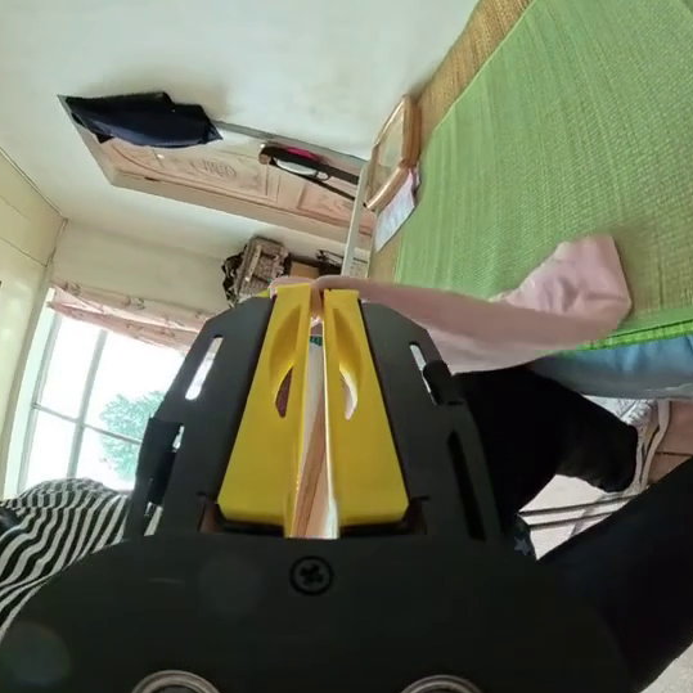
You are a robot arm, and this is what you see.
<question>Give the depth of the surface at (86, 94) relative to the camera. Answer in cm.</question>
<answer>Around 111.6 cm.</answer>
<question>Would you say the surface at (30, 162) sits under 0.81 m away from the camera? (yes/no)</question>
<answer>No.</answer>
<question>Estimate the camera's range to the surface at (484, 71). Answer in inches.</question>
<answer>Around 25.8 in.</answer>
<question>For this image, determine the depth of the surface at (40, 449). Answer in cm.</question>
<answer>Around 275.5 cm.</answer>
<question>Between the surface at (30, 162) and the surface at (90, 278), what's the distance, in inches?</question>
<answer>Around 47.6 in.</answer>
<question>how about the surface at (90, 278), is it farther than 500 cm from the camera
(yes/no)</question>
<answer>No.</answer>
